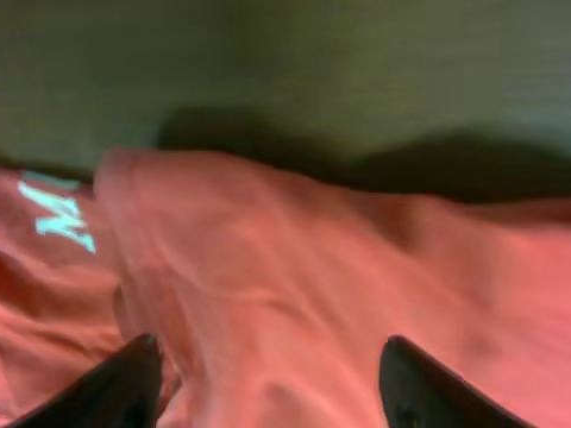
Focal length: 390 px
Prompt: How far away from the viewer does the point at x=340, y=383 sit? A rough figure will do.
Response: The camera is 18 centimetres from the point at x=340, y=383.

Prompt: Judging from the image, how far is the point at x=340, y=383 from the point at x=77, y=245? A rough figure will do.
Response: It's about 15 centimetres.

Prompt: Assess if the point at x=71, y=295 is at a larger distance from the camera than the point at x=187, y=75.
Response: yes

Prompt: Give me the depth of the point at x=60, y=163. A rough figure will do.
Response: Depth: 20 centimetres.

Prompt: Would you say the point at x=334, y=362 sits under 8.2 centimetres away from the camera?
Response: no

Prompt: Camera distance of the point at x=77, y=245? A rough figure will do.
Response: About 21 centimetres.

